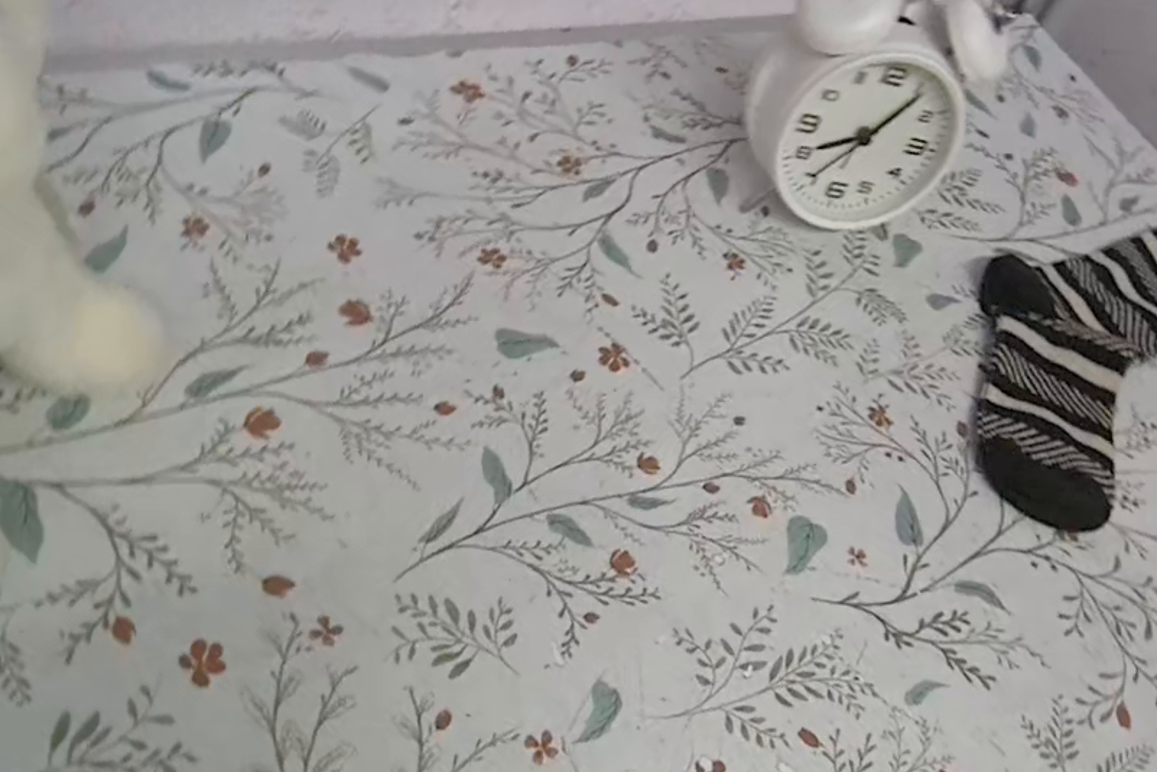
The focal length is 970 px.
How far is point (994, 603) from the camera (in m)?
0.446
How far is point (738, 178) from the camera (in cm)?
56.5
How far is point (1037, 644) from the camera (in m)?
0.440
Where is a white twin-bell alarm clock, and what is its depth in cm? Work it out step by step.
Location: (860, 110)
Edge pixels: (786, 32), (963, 134)
Size in the image = √((963 - 786)² + (134 - 32)²) = 204 px
Real size ≈ 10.5 cm
Depth = focal length × real size / size in the image = 970 × 10.5 / 204 = 49.9 cm
